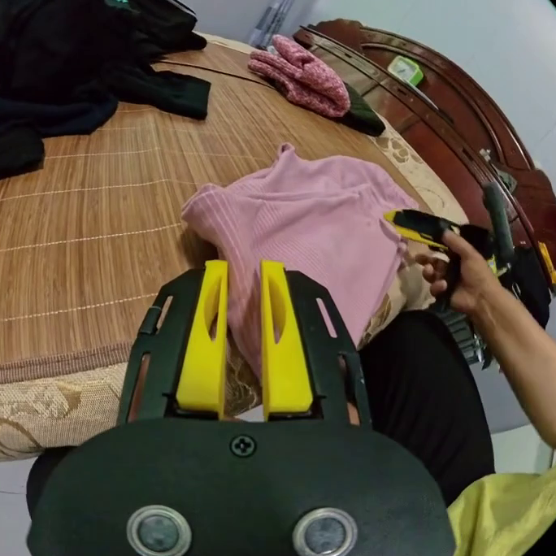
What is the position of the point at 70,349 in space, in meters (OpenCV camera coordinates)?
(-0.195, 0.073, 0.155)

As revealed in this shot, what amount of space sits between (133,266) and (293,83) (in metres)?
1.013

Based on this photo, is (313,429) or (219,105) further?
(219,105)

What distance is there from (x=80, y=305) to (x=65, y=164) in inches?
9.71

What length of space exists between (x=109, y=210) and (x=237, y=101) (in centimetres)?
60.8

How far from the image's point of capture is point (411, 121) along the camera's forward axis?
46.53 inches

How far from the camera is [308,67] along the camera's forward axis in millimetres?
687

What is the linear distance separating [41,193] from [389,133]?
166.1 cm

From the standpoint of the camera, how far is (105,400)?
0.159 metres

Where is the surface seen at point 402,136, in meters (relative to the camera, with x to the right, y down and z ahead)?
(0.858, -0.897, 1.234)

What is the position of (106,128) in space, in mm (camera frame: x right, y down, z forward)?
(-320, -290, 300)

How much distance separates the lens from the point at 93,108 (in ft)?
0.909

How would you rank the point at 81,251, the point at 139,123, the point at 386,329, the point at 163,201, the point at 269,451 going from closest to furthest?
the point at 269,451 → the point at 81,251 → the point at 163,201 → the point at 139,123 → the point at 386,329

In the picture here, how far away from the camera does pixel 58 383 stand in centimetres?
13.6

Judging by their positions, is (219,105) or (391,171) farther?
(391,171)

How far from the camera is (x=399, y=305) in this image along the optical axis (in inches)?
19.78

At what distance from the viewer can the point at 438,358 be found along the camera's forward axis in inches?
15.64

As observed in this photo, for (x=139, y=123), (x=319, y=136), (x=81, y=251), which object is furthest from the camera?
(x=319, y=136)

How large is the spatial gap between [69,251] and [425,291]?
2.685ft

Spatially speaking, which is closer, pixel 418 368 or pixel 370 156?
pixel 418 368

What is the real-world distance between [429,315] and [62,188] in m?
0.737

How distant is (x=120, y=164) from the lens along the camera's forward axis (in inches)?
11.11

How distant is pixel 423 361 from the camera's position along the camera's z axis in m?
0.407
